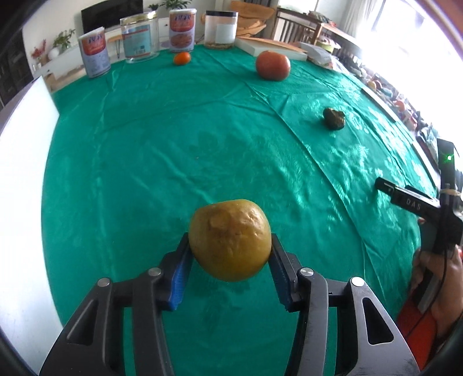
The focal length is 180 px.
Prompt: How much jaw opening does the yellow-green fruit located at x=230, y=240 require?
Response: about 4.5cm

Prompt: Which is farther out, the green tablecloth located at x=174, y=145 or the yellow-green fruit located at x=230, y=240?
Response: the green tablecloth

Prompt: So which is further, the dark wrinkled fruit located at x=334, y=118 or the small orange fruit located at x=181, y=58?
Response: the small orange fruit

